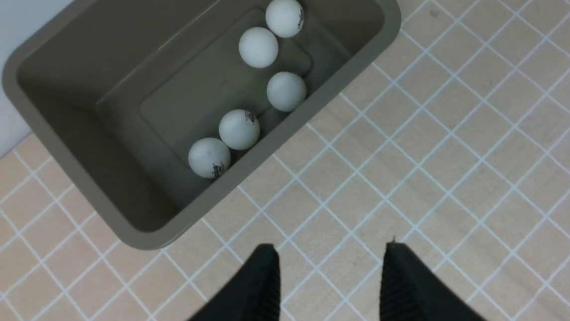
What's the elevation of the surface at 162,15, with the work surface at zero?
approx. 0.050 metres

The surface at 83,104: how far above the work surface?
approx. 0.023 metres

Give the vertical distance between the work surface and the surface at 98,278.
approx. 0.000 metres

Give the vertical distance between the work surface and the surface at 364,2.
approx. 0.077 metres

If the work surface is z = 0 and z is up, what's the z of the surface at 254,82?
approx. 0.000 metres

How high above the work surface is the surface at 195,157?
approx. 0.030 metres

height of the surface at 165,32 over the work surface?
approx. 0.025 metres

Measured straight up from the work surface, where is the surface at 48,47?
approx. 0.098 metres

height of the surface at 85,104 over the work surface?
approx. 0.020 metres

